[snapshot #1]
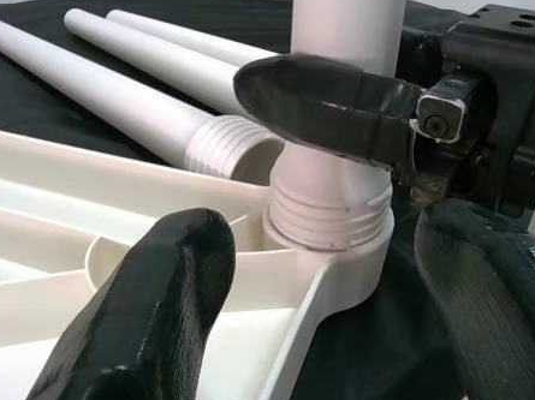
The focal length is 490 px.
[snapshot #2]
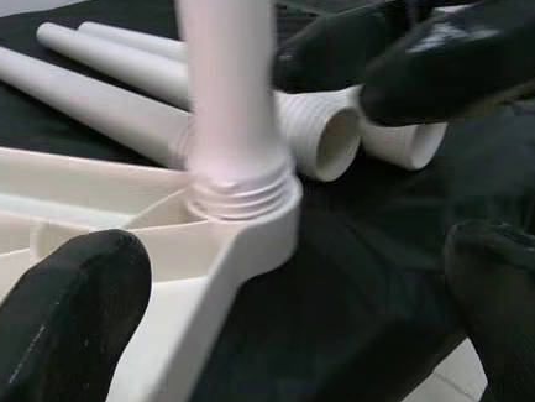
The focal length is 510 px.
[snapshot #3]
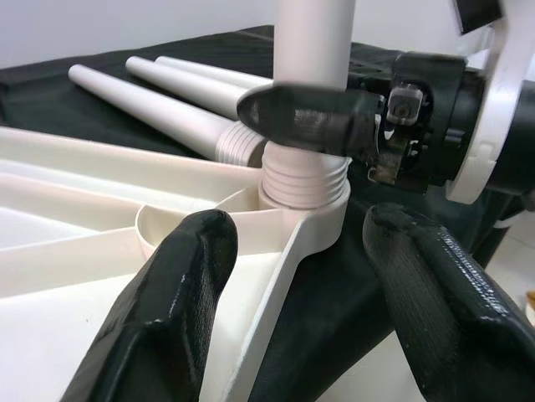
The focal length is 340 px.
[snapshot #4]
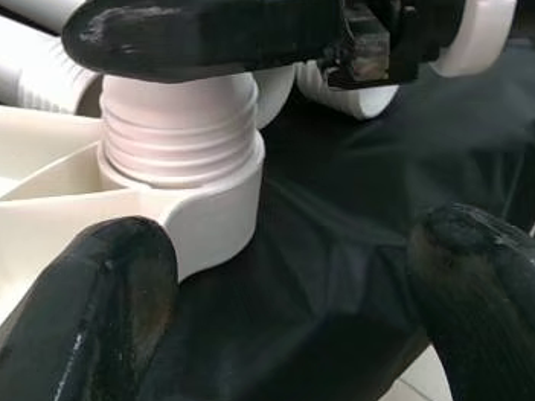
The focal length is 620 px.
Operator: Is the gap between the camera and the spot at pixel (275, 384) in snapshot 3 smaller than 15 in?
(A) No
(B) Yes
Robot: B
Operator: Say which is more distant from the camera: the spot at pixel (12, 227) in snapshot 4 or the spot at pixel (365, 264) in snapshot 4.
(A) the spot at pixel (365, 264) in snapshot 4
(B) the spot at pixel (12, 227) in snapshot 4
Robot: A
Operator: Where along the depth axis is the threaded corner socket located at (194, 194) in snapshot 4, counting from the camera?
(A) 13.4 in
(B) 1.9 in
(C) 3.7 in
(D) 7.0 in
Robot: D
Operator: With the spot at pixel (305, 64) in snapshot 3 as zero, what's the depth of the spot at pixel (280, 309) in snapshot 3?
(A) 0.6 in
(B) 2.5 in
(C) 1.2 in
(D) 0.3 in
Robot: C
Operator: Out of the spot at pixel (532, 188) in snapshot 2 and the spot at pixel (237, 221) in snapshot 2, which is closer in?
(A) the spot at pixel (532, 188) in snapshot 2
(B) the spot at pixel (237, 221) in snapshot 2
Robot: B
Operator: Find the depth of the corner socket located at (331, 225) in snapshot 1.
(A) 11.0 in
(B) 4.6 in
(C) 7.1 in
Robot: C
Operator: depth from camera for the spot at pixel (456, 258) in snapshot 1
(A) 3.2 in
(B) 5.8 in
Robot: A
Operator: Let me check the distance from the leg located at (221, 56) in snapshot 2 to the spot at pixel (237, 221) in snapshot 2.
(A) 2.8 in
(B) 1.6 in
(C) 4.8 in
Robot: A
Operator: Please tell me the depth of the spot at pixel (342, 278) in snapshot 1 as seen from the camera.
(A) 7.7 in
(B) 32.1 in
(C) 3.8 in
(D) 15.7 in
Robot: A
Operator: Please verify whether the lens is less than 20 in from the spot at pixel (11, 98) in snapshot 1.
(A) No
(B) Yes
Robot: B
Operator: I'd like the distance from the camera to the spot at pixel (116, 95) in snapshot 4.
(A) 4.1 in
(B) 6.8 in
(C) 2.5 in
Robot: B
